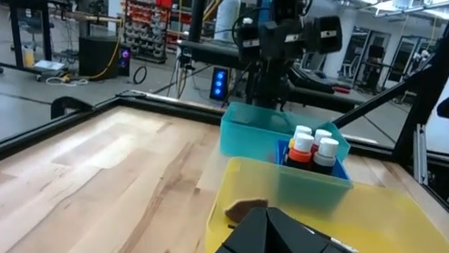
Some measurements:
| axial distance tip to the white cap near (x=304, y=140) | 33.2 cm |
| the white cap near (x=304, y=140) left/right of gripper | Right |
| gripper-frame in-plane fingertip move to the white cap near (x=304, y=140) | Right by 8.6 cm, then down by 5.7 cm |
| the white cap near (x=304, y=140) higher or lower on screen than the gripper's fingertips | Higher |
